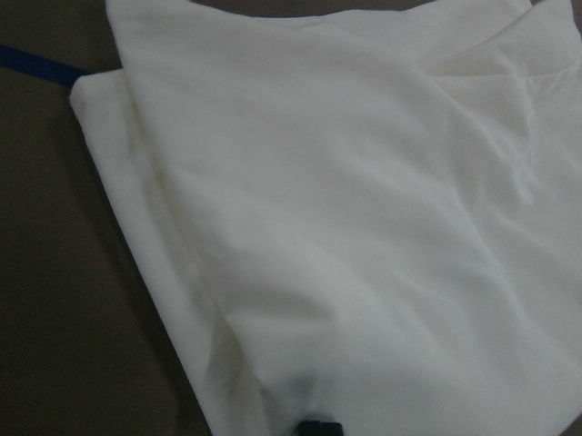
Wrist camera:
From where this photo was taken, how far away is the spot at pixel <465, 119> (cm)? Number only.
25.5
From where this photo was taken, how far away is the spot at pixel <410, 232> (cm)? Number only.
21.9
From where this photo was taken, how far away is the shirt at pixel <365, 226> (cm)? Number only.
20.9
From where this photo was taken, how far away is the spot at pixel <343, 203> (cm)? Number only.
20.7
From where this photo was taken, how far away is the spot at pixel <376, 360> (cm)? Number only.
17.1
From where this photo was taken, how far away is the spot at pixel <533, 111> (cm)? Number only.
28.9
